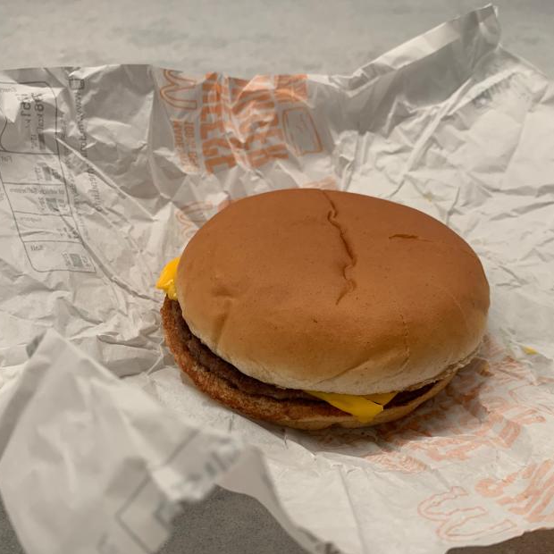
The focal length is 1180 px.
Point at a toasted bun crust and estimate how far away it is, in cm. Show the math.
Position in the image: (331, 293)
Opposite edges: (179, 274), (487, 309)
Apparent span = √((487 − 179)² + (309 − 274)²) = 310 px
True span ≈ 9.8 cm
Depth = focal length × true span ÷ apparent span = 1180 × 9.8 ÷ 310 = 37.3 cm
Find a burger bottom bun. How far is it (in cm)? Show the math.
Position in the image: (279, 407)
Opposite edges: (174, 358), (410, 412)
Apparent span = √((410 − 174)² + (412 − 358)²) = 242 px
True span ≈ 7.6 cm
Depth = focal length × true span ÷ apparent span = 1180 × 7.6 ÷ 242 = 37.1 cm
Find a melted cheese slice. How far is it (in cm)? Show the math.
Position in the image: (335, 400)
Opposite edges: (160, 273), (376, 415)
Apparent span = √((376 − 160)² + (415 − 273)²) = 258 px
True span ≈ 8.0 cm
Depth = focal length × true span ÷ apparent span = 1180 × 8.0 ÷ 258 = 36.6 cm
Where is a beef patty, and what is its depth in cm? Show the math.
Position in the image: (252, 381)
Opposite edges: (179, 339), (420, 396)
Apparent span = √((420 − 179)² + (396 − 339)²) = 248 px
True span ≈ 7.9 cm
Depth = focal length × true span ÷ apparent span = 1180 × 7.9 ÷ 248 = 37.6 cm
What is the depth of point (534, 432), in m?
0.367
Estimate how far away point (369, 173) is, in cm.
48.7
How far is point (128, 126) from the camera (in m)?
0.445
